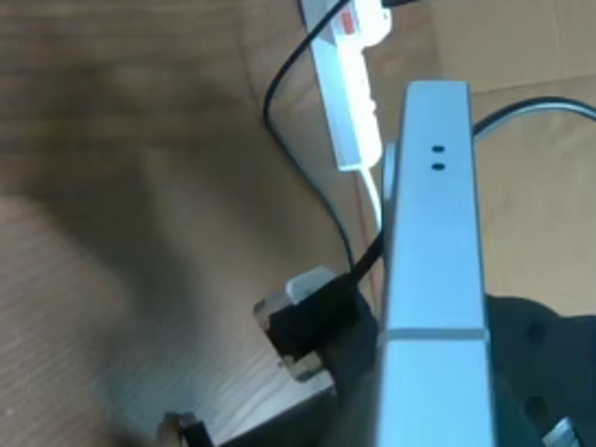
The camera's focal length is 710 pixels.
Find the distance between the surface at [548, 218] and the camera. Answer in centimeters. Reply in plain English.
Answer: The surface at [548, 218] lies at roughly 97.9 centimetres from the camera.
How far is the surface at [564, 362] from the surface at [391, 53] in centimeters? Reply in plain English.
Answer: The surface at [564, 362] and the surface at [391, 53] sit about 60.9 centimetres from each other.
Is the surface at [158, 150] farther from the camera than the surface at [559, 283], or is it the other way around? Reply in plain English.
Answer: Of the two, the surface at [158, 150] and the surface at [559, 283], the farther is the surface at [559, 283].
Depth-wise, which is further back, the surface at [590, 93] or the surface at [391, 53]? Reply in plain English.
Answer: In terms of distance to the camera, between the surface at [590, 93] and the surface at [391, 53] the larger belongs to the surface at [590, 93].
